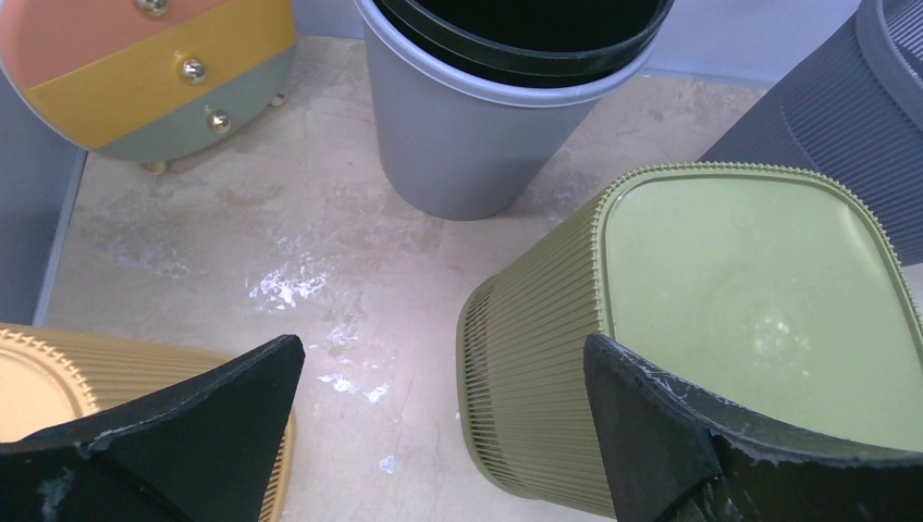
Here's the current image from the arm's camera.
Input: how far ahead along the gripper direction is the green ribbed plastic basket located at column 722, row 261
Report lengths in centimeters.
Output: Roughly 9 centimeters
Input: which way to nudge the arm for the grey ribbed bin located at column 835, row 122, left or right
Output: Right
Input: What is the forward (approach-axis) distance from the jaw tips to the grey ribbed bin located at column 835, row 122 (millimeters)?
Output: Roughly 277 millimeters
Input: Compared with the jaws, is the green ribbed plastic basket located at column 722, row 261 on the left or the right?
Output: Right
